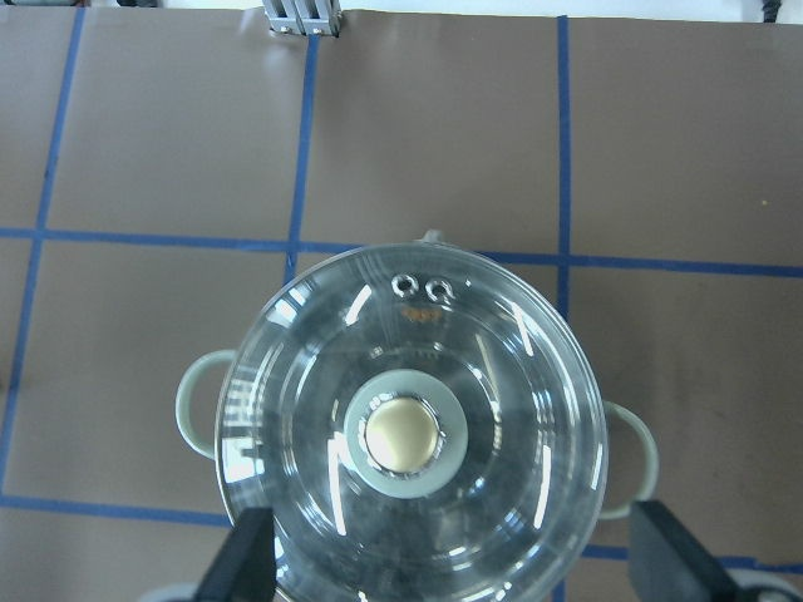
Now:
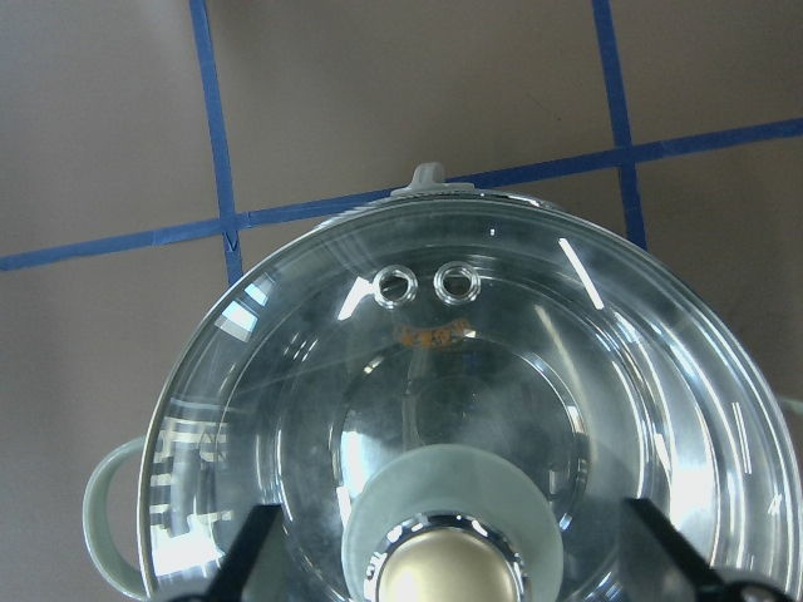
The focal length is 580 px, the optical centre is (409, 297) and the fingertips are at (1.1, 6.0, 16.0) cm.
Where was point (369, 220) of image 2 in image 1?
[396, 249]
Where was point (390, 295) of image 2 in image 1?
[401, 288]
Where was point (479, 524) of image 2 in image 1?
[427, 402]
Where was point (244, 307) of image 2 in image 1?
[310, 282]
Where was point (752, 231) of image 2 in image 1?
[636, 326]
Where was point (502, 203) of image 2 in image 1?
[475, 257]
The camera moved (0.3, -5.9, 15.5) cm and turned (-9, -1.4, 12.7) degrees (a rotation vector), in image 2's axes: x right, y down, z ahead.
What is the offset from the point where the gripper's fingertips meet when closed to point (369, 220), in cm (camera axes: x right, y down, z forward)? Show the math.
Same point in image 1: (396, 249)
Lens distortion: small
Corrected for the turn = (396, 249) rotated by (9, 1.4, -12.7) degrees = (389, 159)
Shift in y = 159 − 220 = -61 px
Pixels from centre = 159 − 297 = -138 px
Depth = (focal length × move down − pixels from centre × move ahead) ÷ shift = (580 × (-5.9) − (-138) × 15.5) ÷ (-61) = (-3422 − (-2139)) ÷ (-61) = -1283 ÷ (-61) = 21.0 cm
Right of the camera = (x − centre x) × depth ÷ focal length = (369 − 409) × 21.0 ÷ 580 = -1.4 cm
Down from the camera = (y − centre y) × depth ÷ focal length = (220 − 297) × 21.0 ÷ 580 = -2.8 cm
From the fingertips = (right, down, depth) − fingertips = (-1.4, -2.8, 21.0) − (1.1, 6.0, 16.0) = (-2.5, -8.8, 5.0) cm
Would the fingertips close on that exact spot? no
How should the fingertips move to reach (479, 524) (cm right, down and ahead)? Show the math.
Same point in image 1: (427, 402)
Lens distortion: small
Corrected for the turn = (427, 402) rotated by (9, 1.4, -12.7) degrees = (453, 303)
Shift in y = 303 − 524 = -221 px
Pixels from centre = 303 − 297 = 6 px
Depth = (focal length × move down − pixels from centre × move ahead) ÷ shift = (580 × (-5.9) − 6 × 15.5) ÷ (-221) = (-3422 − 93) ÷ (-221) = -3515 ÷ (-221) = 15.9 cm
Right of the camera = (x − centre x) × depth ÷ focal length = (479 − 409) × 15.9 ÷ 580 = 1.9 cm
Down from the camera = (y − centre y) × depth ÷ focal length = (524 − 297) × 15.9 ÷ 580 = 6.2 cm
From the fingertips = (right, down, depth) − fingertips = (1.9, 6.2, 15.9) − (1.1, 6.0, 16.0) = (0.8, 0.2, -0.1) cm
Would the fingertips close on that exact spot? yes
